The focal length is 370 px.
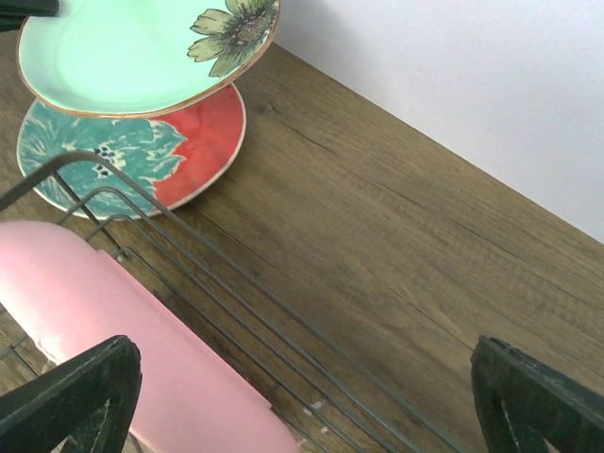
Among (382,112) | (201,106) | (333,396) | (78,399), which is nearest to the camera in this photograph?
(78,399)

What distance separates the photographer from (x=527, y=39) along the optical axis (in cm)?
27.5

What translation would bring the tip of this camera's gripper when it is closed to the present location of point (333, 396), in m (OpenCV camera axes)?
(0.024, 0.096, 0.186)

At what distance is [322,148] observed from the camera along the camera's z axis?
0.387 m

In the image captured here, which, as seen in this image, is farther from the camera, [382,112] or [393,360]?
[382,112]

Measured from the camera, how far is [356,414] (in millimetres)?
276

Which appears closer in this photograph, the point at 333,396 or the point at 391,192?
the point at 333,396

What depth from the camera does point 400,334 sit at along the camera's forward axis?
11.97 inches

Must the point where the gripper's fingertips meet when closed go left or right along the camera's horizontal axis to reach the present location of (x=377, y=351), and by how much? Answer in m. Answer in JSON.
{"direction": "right", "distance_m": 0.061}

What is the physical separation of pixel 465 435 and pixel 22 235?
313 mm

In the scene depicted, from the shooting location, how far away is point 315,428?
0.271m

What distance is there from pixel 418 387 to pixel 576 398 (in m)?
0.249

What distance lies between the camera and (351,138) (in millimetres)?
395

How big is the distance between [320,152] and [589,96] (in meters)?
0.227

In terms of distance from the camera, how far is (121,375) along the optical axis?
87mm

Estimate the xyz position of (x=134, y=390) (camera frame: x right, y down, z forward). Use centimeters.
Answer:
(-4.2, 4.2, 9.3)

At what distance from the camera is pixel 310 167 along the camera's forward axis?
376 mm

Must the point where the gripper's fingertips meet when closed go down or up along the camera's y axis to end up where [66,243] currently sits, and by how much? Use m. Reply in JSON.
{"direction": "up", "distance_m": 0.026}

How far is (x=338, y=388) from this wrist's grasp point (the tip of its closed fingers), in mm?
212

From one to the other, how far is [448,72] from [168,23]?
0.819ft

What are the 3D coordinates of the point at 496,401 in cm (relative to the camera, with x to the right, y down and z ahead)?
(4.5, 4.0, 8.3)

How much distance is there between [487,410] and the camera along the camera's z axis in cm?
8.7

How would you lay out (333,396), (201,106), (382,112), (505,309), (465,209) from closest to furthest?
1. (333,396)
2. (505,309)
3. (465,209)
4. (201,106)
5. (382,112)

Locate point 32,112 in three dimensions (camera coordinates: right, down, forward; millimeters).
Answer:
(-265, -113, 361)

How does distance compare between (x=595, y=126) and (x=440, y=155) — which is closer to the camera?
(x=595, y=126)

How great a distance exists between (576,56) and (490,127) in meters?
0.091

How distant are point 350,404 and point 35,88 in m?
0.324
